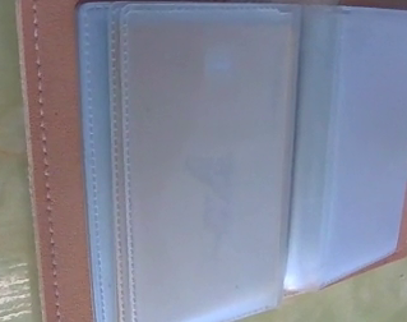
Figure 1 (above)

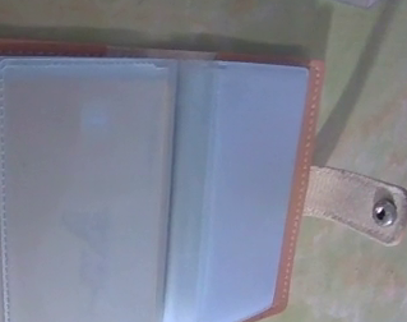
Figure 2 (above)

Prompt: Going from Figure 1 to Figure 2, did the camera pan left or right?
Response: right

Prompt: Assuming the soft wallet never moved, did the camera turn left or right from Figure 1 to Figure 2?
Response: right

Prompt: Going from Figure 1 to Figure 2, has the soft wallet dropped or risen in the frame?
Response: dropped

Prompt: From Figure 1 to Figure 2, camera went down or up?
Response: up

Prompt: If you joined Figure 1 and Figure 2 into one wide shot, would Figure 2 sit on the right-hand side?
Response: yes

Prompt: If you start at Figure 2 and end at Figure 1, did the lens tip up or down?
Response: down

